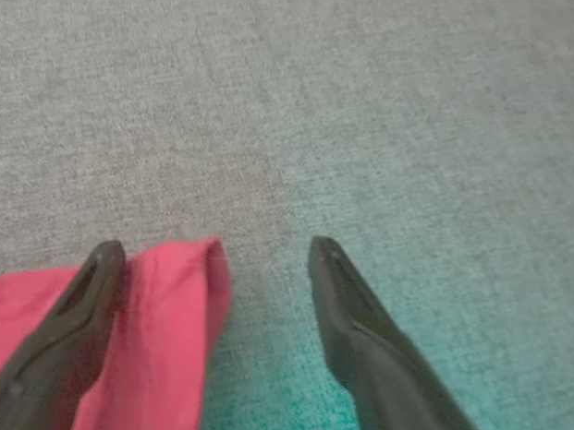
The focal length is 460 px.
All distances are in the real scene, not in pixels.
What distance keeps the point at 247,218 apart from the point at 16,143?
0.226 feet

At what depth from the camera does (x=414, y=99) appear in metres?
0.14

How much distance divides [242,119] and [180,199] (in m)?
0.03

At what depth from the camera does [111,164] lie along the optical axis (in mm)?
120

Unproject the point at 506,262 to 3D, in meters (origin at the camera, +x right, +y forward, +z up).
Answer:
(0.055, 0.127, -0.012)

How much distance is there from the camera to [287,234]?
0.12 m

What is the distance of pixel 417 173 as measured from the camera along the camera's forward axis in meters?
0.13

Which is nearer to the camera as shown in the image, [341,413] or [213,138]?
[341,413]

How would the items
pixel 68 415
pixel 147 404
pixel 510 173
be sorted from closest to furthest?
pixel 68 415 < pixel 147 404 < pixel 510 173

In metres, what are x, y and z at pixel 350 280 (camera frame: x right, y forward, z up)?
(0.013, 0.096, -0.013)

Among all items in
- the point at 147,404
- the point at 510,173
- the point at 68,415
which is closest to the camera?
the point at 68,415

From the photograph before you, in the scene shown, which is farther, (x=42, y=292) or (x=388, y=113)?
(x=388, y=113)

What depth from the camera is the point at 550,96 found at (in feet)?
0.50

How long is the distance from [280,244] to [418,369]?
0.05 meters

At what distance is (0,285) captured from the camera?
0.10 m

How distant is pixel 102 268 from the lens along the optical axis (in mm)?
89

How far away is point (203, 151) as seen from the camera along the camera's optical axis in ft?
0.41

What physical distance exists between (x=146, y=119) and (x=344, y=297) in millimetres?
77

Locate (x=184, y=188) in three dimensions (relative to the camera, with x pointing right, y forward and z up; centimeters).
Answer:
(-2.8, 12.0, 0.7)

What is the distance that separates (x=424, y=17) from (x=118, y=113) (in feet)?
0.35

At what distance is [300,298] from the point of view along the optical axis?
4.47 inches

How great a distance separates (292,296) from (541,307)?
62mm

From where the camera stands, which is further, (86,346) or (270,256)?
(270,256)
